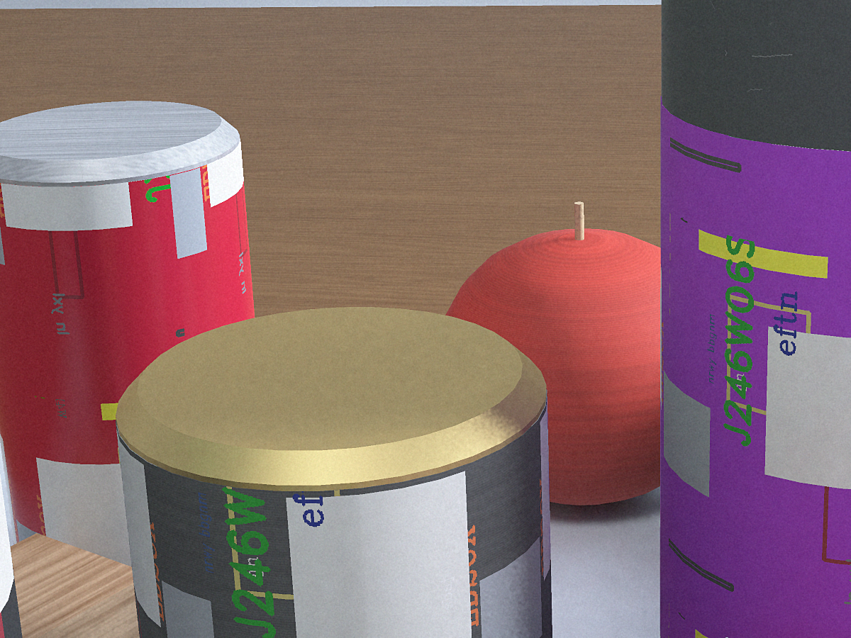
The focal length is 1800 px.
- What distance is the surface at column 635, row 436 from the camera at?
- 0.468 m
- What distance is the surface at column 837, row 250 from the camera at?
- 0.284 m
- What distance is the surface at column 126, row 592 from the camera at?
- 0.402 m
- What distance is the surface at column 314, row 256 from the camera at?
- 2.756 m
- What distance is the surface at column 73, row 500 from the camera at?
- 0.431 m
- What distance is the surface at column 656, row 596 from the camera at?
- 0.454 m
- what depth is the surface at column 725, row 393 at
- 0.305 m
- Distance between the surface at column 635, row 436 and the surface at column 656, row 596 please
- 0.042 m
